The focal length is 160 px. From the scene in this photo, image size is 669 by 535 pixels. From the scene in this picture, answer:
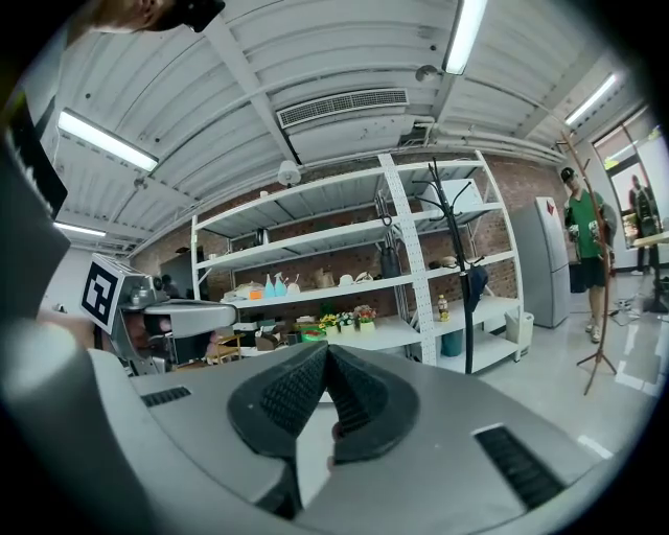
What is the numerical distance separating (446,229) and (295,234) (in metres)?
1.771

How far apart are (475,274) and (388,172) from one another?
0.927m

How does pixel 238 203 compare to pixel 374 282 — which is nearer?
pixel 374 282

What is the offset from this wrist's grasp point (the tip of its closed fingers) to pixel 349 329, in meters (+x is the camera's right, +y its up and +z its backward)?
(0.158, -0.484, -1.187)

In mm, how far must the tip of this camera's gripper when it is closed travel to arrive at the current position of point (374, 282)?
986

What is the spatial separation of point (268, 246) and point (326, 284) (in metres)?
0.586

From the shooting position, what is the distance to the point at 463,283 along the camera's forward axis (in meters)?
0.814

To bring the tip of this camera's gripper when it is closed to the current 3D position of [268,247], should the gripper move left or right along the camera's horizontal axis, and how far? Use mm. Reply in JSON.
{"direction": "left", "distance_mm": 487}

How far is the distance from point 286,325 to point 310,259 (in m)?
0.758

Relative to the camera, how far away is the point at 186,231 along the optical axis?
2.197m

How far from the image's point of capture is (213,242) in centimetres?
203.7

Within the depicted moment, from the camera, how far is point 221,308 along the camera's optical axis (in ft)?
0.531

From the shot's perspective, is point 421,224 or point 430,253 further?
point 430,253

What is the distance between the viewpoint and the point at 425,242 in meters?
1.614

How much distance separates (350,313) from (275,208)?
3.936 ft

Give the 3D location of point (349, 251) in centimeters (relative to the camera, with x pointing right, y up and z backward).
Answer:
(19.5, 17.1, -173.1)

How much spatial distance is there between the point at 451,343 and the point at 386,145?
7.308 ft

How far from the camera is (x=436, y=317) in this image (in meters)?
1.181

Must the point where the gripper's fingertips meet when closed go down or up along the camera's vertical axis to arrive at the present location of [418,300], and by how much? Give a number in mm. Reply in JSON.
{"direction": "down", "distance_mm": 177}

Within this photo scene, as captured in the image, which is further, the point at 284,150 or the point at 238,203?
the point at 238,203

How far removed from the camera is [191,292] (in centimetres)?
152.7

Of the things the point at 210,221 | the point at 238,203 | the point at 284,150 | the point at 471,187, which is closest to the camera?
the point at 471,187

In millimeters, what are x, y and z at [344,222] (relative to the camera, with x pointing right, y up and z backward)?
(141, 509, -1753)

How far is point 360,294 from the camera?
66.86 inches

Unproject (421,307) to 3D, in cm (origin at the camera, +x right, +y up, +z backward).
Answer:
(61.7, -28.1, -98.5)

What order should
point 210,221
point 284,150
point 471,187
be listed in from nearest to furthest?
point 471,187
point 210,221
point 284,150

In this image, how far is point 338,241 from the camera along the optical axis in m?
1.378
